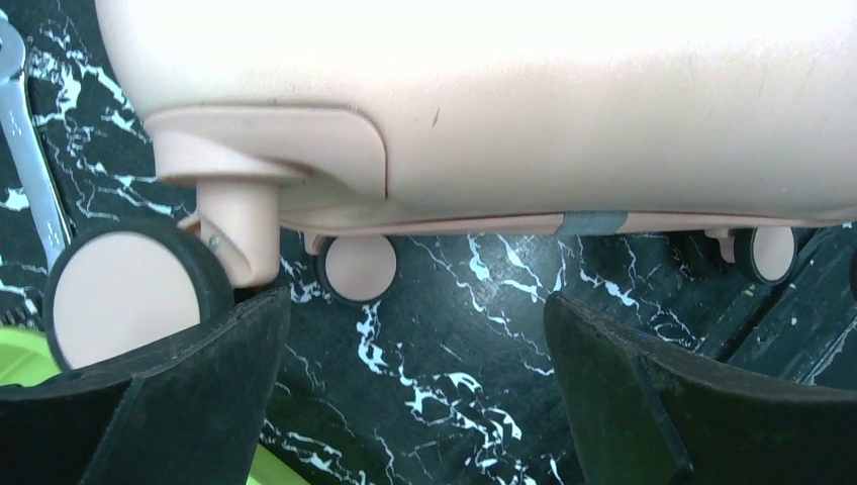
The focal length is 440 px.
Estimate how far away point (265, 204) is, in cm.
15.4
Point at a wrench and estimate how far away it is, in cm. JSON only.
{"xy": [30, 164], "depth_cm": 30.4}
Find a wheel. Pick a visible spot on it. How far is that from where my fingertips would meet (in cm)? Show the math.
Where the fingertips would meet: pixel (413, 298), depth ≈ 14.9 cm
Wheel: pixel (355, 262), depth ≈ 32.4 cm
Forward = object depth − fingertip depth = 32.4 − 14.9 = 17.5 cm
Right of the fingertips ≈ -4.6 cm
Down from the fingertips ≈ -0.6 cm
Distance = √(forward² + right² + down²) = √(17.5² + (-4.6)² + (-0.6)²) = 18.1 cm
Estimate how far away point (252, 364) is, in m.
0.120
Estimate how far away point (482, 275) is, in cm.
34.0
